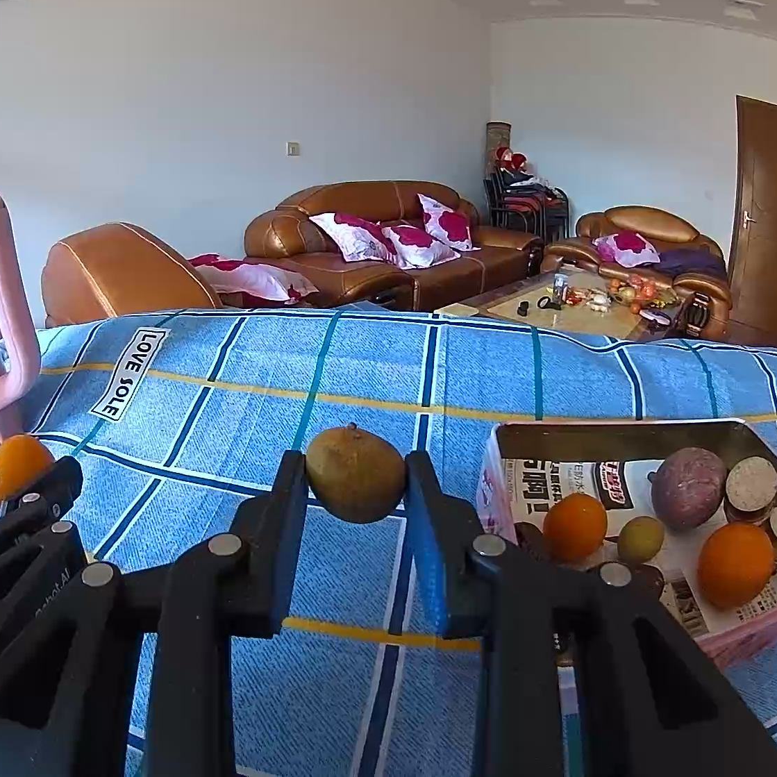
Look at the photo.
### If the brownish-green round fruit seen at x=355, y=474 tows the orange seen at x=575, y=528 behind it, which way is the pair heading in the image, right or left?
left

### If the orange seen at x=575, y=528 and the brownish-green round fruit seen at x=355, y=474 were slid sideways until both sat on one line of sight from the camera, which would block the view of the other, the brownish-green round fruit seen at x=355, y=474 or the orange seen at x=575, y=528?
the brownish-green round fruit

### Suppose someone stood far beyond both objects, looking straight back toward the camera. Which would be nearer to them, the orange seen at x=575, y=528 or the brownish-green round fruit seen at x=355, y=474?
the orange

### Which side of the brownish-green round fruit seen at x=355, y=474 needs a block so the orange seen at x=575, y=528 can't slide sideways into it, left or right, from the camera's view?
right

